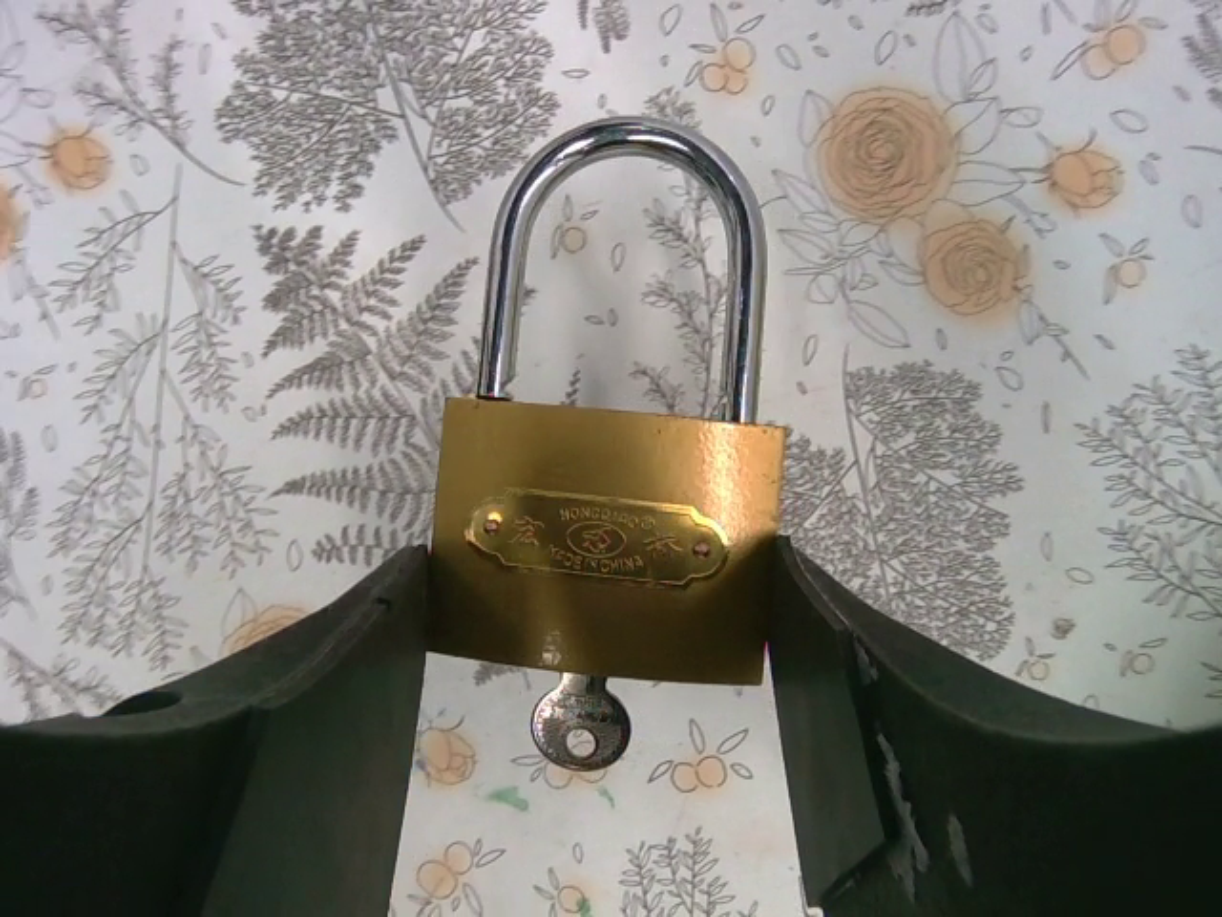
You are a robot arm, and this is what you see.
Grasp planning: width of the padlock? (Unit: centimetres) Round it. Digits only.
5
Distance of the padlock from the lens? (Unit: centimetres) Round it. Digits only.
14
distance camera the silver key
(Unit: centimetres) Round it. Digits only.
15
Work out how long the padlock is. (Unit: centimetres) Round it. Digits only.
11
